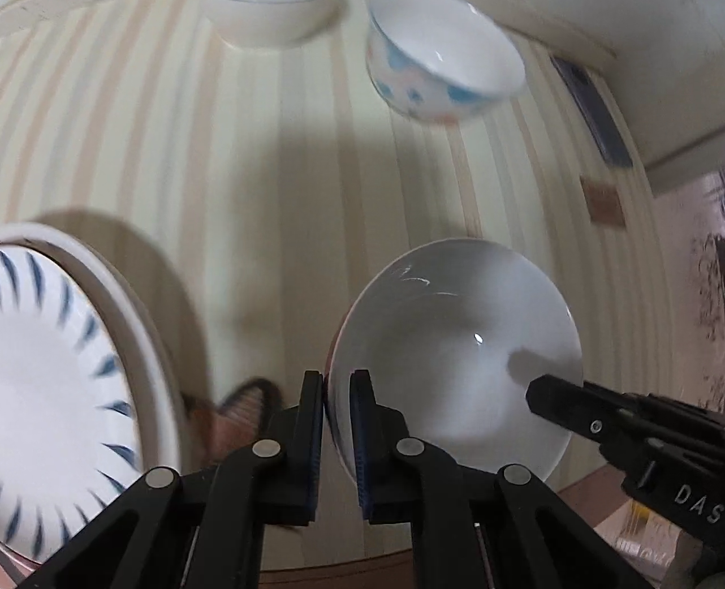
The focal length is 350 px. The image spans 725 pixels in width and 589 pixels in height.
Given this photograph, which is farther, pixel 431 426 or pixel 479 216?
pixel 479 216

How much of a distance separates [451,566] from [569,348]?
12.5 centimetres

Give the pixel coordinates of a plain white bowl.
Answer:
(461, 347)

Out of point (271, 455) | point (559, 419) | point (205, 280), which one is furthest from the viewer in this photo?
point (205, 280)

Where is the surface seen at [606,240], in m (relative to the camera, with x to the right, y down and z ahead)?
(0.247, -0.052, 0.283)

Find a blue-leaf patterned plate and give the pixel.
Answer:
[30,386]

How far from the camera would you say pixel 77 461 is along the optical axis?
0.122 m

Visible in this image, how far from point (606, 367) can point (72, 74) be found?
0.536 m

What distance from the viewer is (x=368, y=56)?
21.8cm

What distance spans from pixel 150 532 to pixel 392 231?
0.201 meters

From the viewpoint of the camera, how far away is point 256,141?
20.0 centimetres

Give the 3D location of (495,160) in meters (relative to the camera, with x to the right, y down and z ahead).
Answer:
(0.109, -0.107, 0.252)

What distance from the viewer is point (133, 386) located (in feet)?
0.436

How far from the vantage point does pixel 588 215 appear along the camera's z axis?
0.279 meters

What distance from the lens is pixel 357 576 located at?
0.586ft

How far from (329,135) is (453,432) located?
7.66 inches

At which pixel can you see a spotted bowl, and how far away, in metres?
(437, 57), 0.238 metres

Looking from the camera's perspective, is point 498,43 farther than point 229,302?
Yes

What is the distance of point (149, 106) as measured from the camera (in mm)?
182

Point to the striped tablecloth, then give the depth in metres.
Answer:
(229, 159), 0.194 metres

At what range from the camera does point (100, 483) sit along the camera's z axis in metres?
0.122
